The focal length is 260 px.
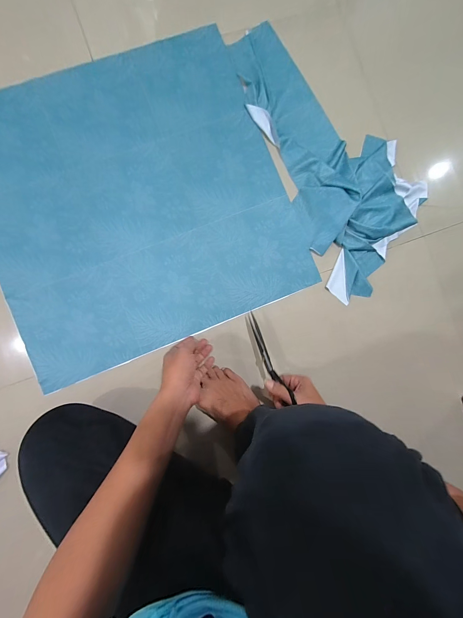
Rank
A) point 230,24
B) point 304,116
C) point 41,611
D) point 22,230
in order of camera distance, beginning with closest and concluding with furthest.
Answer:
1. point 41,611
2. point 22,230
3. point 304,116
4. point 230,24

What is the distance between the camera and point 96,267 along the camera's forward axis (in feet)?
1.855

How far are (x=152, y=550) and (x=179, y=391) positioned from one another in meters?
0.262

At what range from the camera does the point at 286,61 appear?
1.958 feet

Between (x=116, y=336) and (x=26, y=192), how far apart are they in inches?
14.18

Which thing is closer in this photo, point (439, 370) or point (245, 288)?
point (245, 288)

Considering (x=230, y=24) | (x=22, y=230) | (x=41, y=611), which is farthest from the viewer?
(x=230, y=24)

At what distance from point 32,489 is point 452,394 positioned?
2.896 feet

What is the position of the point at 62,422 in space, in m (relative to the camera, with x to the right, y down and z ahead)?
(-0.281, 0.188, 0.431)

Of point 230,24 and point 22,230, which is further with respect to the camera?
point 230,24

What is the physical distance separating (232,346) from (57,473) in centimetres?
36.7

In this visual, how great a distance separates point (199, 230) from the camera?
585mm

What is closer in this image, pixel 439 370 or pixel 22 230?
pixel 22 230

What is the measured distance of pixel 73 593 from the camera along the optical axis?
0.812 ft

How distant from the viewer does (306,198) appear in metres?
0.595

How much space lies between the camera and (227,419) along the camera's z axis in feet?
1.659

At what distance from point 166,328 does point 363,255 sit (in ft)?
1.591

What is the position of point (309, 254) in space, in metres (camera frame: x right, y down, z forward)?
(0.181, -0.125, 0.603)

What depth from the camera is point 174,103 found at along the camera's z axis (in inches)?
23.14

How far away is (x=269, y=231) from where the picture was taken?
0.597m

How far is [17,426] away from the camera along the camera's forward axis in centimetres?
53.1

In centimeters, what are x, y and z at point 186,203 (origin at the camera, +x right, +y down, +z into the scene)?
(-10.1, -23.7, 58.6)

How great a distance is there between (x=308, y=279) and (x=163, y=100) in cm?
52.1
